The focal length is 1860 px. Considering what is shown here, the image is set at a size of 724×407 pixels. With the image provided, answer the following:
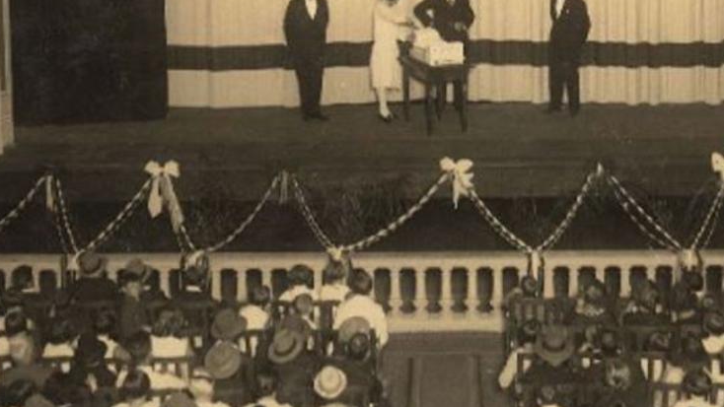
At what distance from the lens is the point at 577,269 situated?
1425 centimetres

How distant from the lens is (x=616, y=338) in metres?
11.4

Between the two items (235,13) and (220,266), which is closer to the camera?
(220,266)

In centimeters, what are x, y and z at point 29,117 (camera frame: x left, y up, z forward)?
(356, 92, 2000)

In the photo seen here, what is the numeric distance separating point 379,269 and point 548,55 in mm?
5608

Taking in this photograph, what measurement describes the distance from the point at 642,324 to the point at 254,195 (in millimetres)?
6371

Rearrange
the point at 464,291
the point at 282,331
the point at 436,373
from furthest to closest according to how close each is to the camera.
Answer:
the point at 464,291, the point at 436,373, the point at 282,331

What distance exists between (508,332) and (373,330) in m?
1.26

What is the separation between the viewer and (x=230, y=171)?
17.2 m

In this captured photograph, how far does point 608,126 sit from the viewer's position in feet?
63.5

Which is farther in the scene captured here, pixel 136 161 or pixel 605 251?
pixel 136 161

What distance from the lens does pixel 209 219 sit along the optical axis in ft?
56.3

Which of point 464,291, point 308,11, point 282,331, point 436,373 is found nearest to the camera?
point 282,331

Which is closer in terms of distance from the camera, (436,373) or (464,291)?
(436,373)

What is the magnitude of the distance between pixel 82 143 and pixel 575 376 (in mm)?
9173

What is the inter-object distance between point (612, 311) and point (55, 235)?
6.55 metres

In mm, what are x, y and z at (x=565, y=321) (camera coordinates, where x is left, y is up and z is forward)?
(-1304, -758, 11888)

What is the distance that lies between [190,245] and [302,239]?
40.2 inches

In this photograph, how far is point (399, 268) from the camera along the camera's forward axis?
14797 millimetres

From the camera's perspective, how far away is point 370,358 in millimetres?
11494

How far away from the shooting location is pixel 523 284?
12.6 metres

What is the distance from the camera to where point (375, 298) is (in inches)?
603

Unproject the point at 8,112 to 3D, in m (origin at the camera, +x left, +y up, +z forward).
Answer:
(3.59, 0.92, 19.00)
